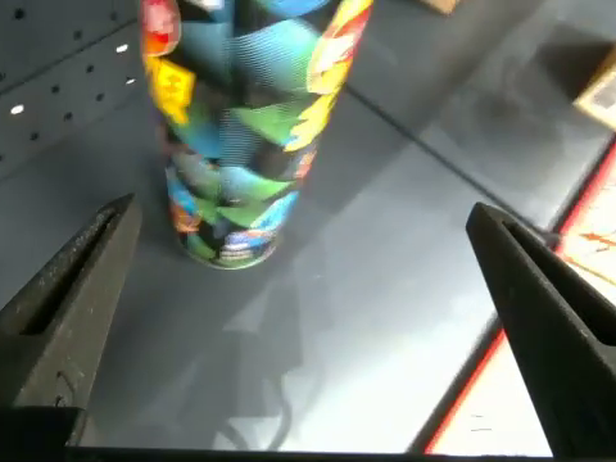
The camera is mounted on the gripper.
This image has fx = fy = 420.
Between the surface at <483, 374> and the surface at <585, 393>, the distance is 0.19 meters.
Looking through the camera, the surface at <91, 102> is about 0.26 meters away.
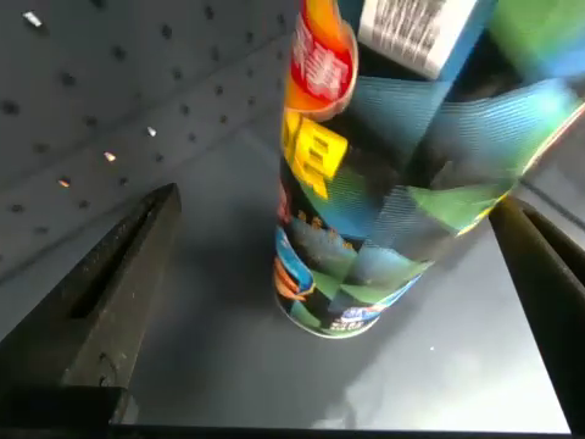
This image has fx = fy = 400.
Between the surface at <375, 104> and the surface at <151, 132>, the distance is 0.17 meters.
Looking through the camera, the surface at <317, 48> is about 0.08 meters away.
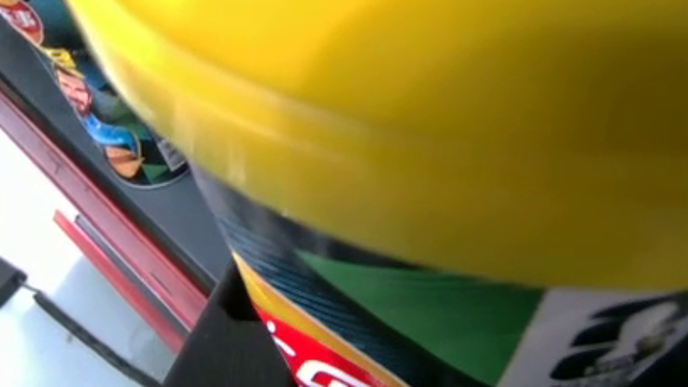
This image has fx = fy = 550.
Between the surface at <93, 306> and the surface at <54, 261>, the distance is 0.17 meters.
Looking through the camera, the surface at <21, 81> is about 0.47 meters away.
